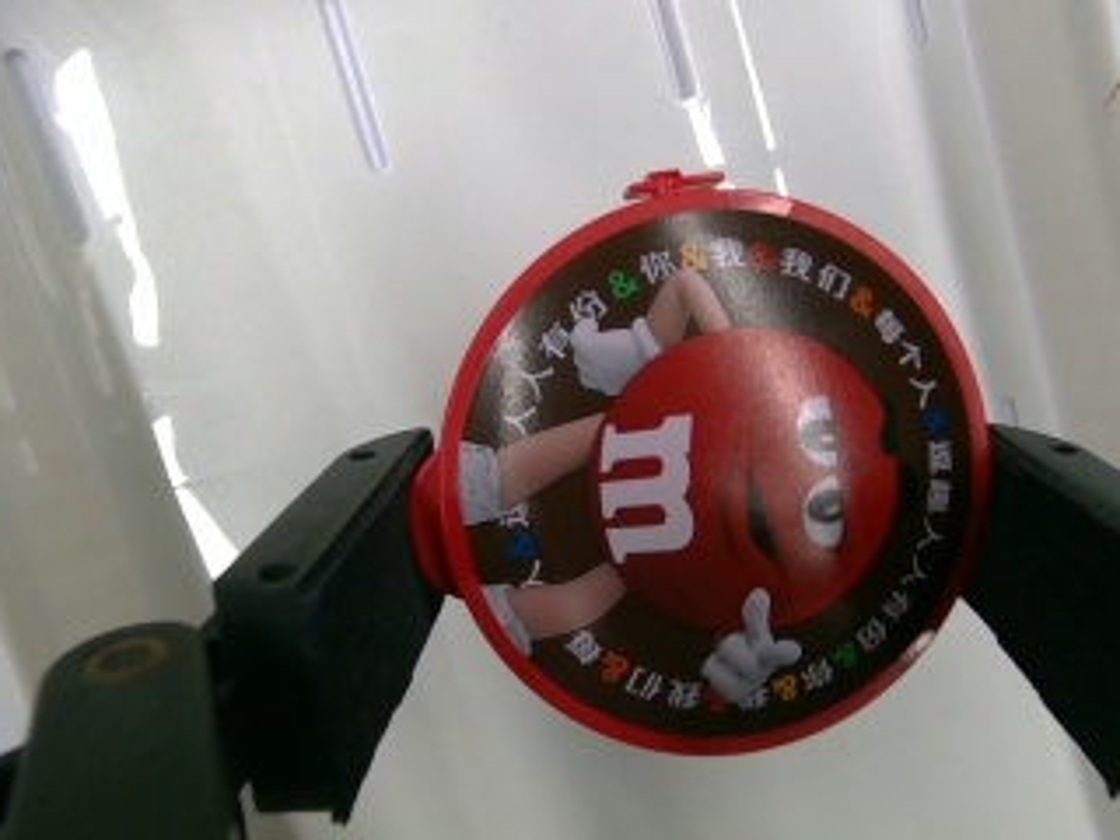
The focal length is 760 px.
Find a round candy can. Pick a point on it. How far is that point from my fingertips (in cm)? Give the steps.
Where the fingertips would meet: at (699, 463), depth ≈ 11.2 cm
Round candy can: at (705, 491), depth ≈ 7.8 cm
Ahead = object depth - fingertip depth = 7.8 - 11.2 = -3.4 cm
Right of the fingertips ≈ -0.2 cm
Down from the fingertips ≈ 0.1 cm
Straight-line distance = sqrt(ahead^2 + right^2 + down^2) = sqrt((-3.4)^2 + (-0.2)^2 + 0.1^2) = 3.4 cm
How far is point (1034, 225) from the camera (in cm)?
16.6
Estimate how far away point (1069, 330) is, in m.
0.165
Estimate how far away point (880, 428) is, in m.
0.079
